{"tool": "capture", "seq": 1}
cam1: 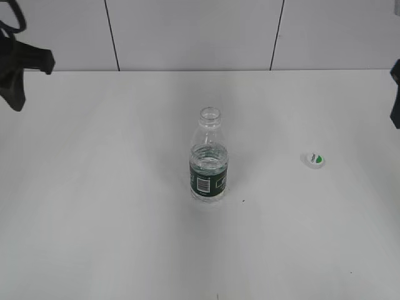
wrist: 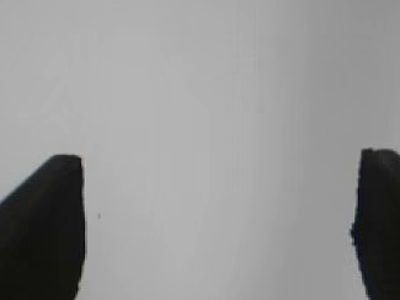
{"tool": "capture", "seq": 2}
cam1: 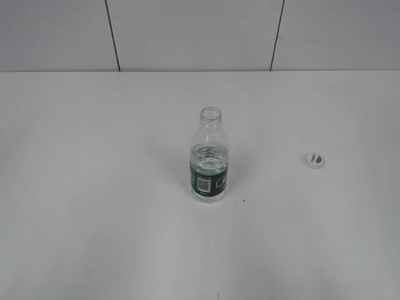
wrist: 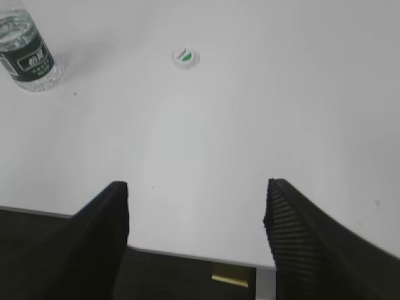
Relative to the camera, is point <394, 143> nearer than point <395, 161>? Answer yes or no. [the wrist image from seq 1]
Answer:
no
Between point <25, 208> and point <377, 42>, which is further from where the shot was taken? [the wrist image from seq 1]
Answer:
That's point <377, 42>.
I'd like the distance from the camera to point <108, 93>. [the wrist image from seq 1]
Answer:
Point <108, 93> sits about 336 millimeters away.
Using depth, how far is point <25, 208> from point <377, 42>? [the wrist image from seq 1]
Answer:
The distance is about 256 millimeters.
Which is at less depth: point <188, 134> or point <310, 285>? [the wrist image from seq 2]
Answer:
Point <310, 285>.
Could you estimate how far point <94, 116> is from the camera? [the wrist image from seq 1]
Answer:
Roughly 343 millimeters.
